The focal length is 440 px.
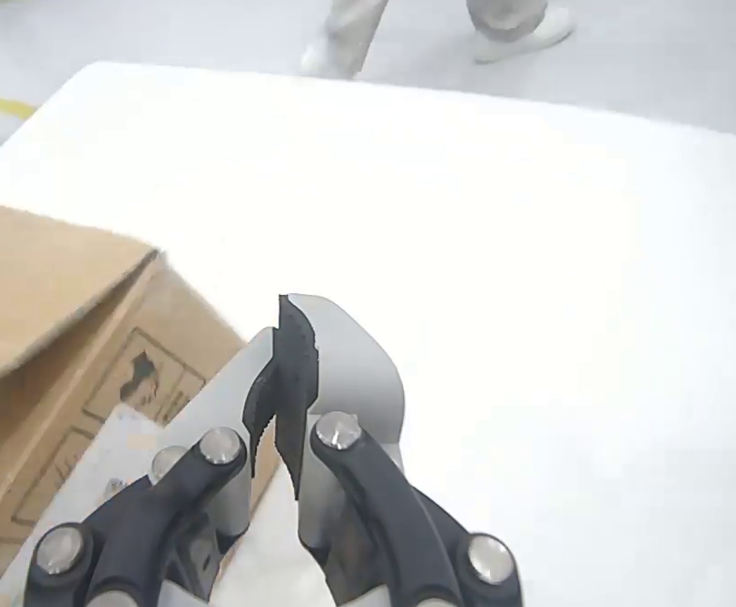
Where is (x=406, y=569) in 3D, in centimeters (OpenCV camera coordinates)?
(0.6, 3.9, 6.3)

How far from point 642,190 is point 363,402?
11.02 inches

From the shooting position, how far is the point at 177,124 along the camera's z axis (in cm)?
49.1

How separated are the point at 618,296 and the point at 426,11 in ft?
5.705

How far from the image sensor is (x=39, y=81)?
7.345ft

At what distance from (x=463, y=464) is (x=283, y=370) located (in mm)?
161

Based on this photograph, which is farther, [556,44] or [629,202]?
[556,44]

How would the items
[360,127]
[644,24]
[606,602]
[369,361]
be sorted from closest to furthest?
1. [369,361]
2. [606,602]
3. [360,127]
4. [644,24]

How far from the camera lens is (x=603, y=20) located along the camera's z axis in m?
1.404

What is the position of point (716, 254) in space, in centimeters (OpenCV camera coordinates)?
(19.0, -2.7, 26.6)

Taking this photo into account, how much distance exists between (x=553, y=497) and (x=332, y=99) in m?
0.379

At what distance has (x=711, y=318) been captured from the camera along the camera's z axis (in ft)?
0.818

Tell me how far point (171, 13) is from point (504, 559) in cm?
289.4

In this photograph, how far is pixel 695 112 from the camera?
115.5 centimetres

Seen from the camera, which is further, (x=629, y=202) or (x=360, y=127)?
(x=360, y=127)

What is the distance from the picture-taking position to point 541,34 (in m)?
1.367

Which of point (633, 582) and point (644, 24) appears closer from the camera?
point (633, 582)

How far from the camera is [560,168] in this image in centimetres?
32.0

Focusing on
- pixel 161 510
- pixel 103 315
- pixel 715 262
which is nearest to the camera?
pixel 161 510

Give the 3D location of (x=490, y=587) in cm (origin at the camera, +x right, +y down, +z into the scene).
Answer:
(1.9, 4.4, 6.7)

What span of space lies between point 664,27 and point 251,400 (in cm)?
169.5

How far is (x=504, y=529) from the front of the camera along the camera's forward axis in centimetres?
21.6

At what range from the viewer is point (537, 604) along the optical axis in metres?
0.197
